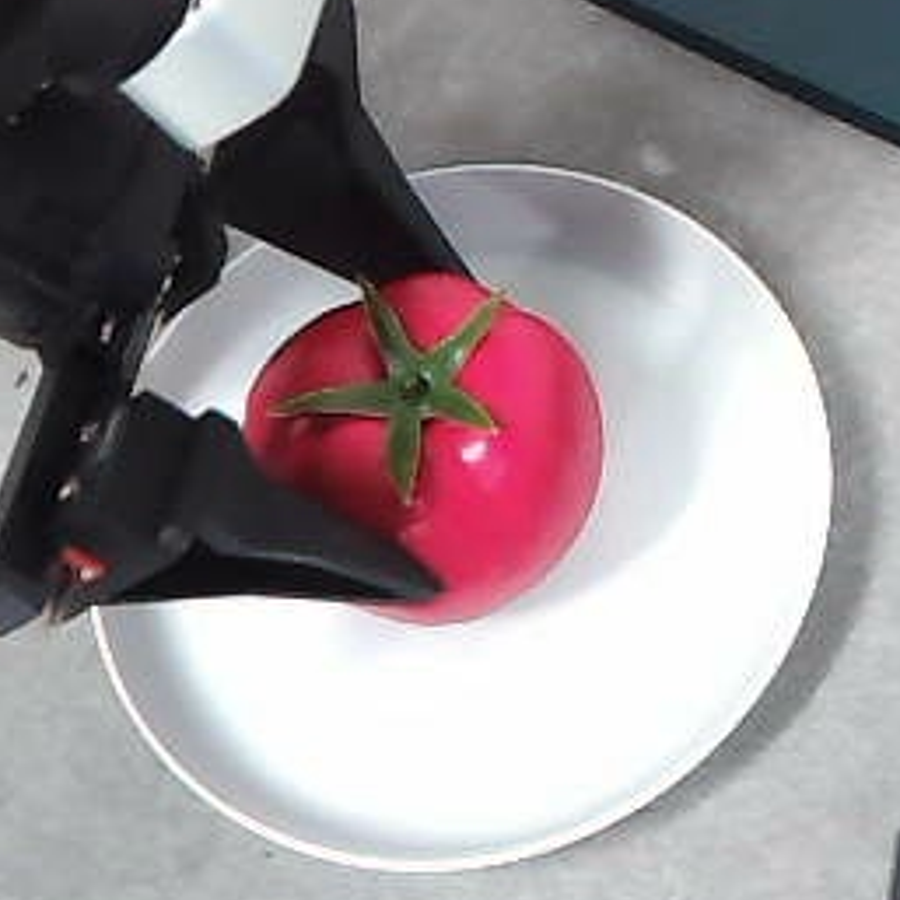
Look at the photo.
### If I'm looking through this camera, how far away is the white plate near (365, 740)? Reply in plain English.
The z-distance from the camera to the white plate near (365, 740) is 37.8 centimetres.

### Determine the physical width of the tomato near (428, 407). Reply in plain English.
The physical width of the tomato near (428, 407) comes out to 6.2 centimetres.

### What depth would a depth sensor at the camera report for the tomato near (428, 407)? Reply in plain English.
Along the camera's viewing axis, the tomato near (428, 407) is 33.0 centimetres out.

